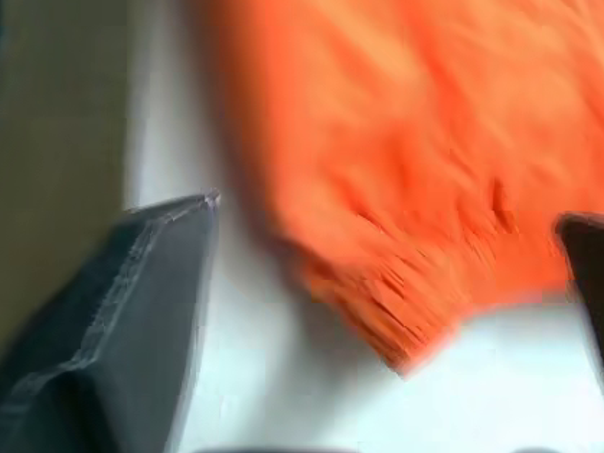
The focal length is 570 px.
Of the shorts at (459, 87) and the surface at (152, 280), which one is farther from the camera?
The shorts at (459, 87)
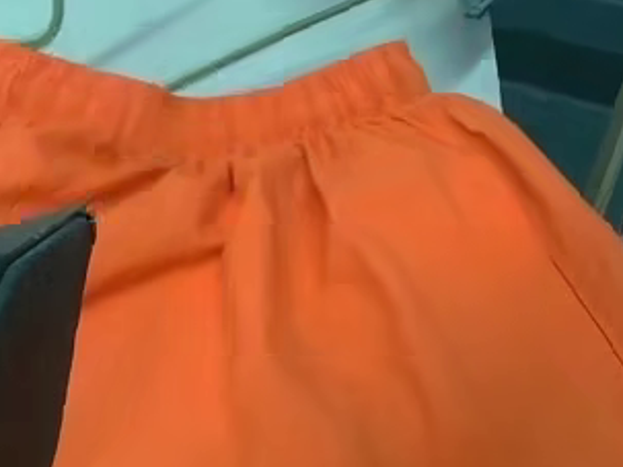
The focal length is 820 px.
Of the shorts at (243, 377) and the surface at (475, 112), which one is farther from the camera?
The surface at (475, 112)
